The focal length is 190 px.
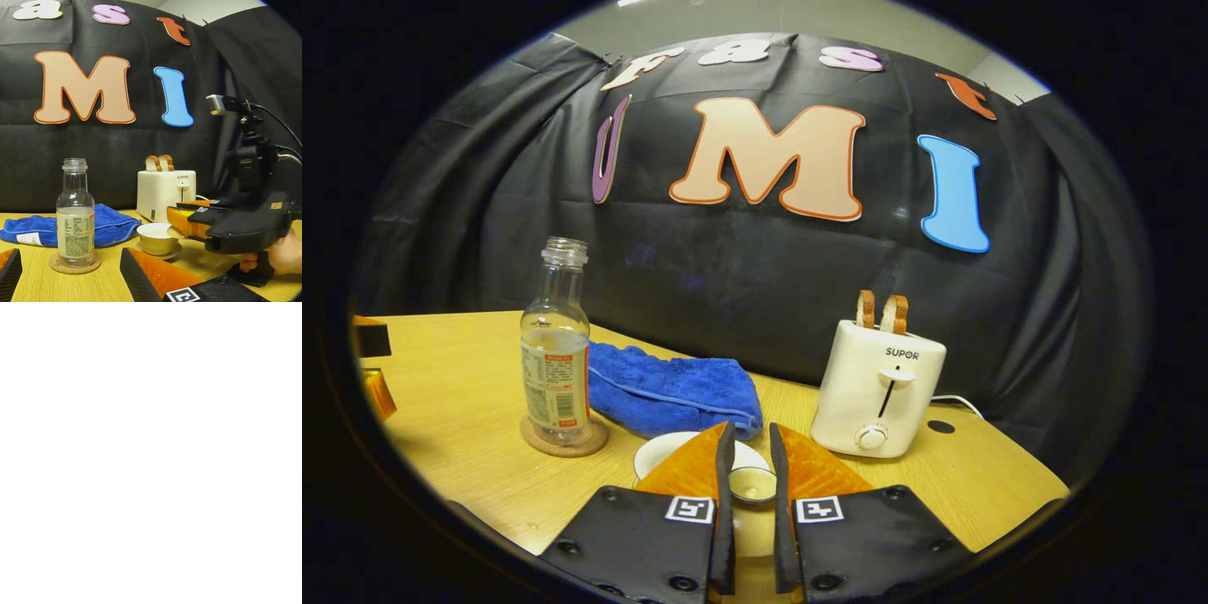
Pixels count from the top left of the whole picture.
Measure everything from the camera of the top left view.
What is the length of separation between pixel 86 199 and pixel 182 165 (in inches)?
22.29

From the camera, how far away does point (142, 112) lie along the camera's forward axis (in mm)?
680

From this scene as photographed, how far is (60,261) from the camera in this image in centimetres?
24.2

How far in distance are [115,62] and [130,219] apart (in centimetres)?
59.3

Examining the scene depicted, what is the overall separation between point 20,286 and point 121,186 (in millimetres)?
508

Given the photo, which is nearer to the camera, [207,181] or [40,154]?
[40,154]

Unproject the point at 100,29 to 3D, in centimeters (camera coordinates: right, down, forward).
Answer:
(-13.6, -57.0, 62.7)

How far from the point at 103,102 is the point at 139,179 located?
0.32m

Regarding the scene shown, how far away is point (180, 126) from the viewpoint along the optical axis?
0.76 meters

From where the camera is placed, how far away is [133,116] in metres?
0.66

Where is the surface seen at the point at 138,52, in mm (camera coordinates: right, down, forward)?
(-6, -451, 694)

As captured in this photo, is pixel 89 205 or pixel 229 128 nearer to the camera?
pixel 89 205

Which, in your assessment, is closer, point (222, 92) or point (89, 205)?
point (89, 205)

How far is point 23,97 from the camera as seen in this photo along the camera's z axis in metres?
0.48

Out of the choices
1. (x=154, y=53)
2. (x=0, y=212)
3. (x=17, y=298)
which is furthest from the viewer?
(x=154, y=53)

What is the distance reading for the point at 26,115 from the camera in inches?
19.22

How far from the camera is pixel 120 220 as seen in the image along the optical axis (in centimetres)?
43.3

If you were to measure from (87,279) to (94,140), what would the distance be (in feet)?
1.55

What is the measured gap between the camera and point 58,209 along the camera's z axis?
0.791 feet

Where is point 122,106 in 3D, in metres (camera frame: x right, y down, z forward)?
(-0.090, -0.174, 0.638)

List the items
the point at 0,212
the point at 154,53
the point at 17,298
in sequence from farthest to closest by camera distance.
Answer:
the point at 154,53 > the point at 0,212 > the point at 17,298

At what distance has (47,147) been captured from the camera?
52.7 cm

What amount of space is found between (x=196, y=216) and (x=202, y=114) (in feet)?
2.12
